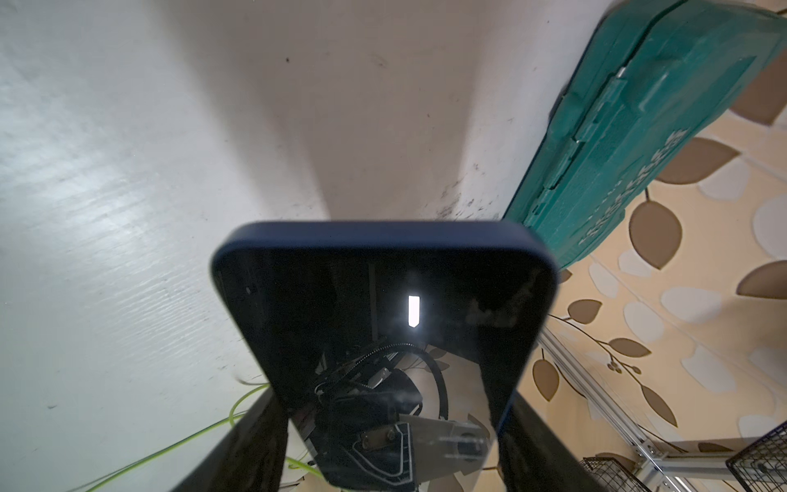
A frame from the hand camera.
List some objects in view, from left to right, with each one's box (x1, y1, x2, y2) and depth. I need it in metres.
teal plastic tool case: [505, 0, 787, 268]; 0.146 m
metal rack frame: [539, 326, 737, 492]; 0.593 m

